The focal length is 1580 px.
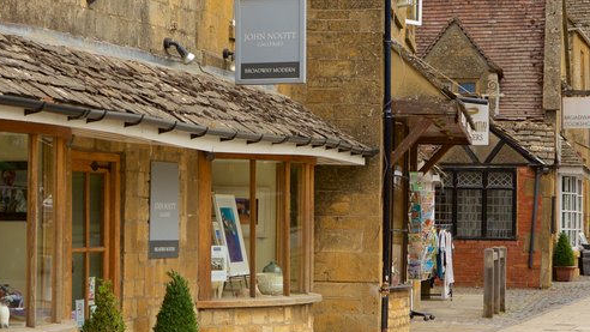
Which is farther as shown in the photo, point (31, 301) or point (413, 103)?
point (413, 103)

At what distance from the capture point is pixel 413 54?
23079 mm

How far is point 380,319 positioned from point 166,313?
19.7 ft

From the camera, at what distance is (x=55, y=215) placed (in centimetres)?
1198

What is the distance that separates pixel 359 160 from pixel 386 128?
2.12 ft

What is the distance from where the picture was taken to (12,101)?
1022 centimetres

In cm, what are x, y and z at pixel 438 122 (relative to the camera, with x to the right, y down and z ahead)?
(184, -56, 2049)

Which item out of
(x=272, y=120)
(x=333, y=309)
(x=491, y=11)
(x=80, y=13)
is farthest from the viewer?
(x=491, y=11)

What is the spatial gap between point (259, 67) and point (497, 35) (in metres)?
21.5

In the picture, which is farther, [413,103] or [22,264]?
[413,103]

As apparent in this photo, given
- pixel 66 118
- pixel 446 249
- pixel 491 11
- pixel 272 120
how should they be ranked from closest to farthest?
pixel 66 118, pixel 272 120, pixel 446 249, pixel 491 11

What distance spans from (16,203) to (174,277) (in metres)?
3.15

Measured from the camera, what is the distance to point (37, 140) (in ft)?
37.9

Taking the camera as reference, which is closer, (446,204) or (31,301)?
(31,301)

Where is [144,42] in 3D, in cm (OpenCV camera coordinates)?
(-146, -120, 1525)

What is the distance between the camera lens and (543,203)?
110 ft

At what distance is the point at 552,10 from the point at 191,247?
22.3 metres

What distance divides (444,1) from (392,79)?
18.6 meters

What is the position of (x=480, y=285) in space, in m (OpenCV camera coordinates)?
(3.83, 2.48, 33.15)

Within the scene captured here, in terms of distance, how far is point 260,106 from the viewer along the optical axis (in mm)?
17310

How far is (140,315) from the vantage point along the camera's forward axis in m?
15.1

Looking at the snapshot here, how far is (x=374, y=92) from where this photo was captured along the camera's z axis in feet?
64.5

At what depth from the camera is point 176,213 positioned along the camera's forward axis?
51.4 feet
